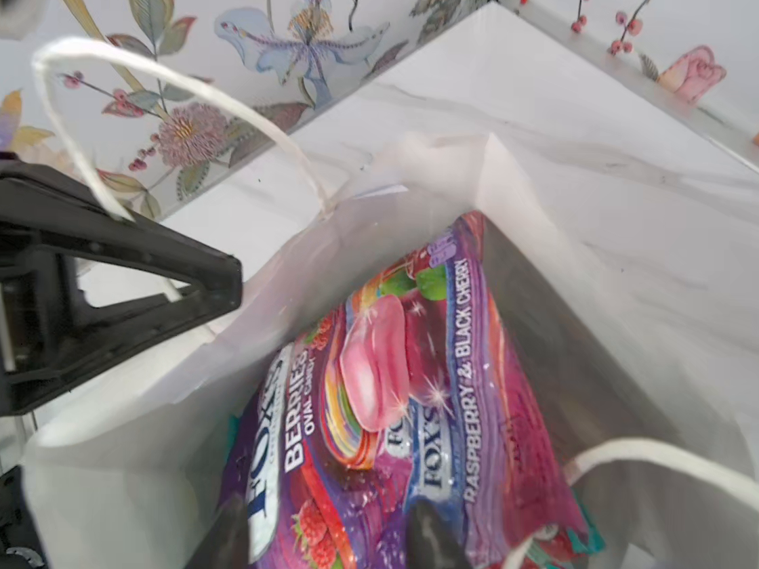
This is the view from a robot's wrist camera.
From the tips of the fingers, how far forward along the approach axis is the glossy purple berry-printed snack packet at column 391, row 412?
0.067 meters along the approach axis.

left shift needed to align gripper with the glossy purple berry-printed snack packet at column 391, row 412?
no

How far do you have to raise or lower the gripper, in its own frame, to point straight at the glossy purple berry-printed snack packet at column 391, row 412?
The gripper should go 0.036 meters down.

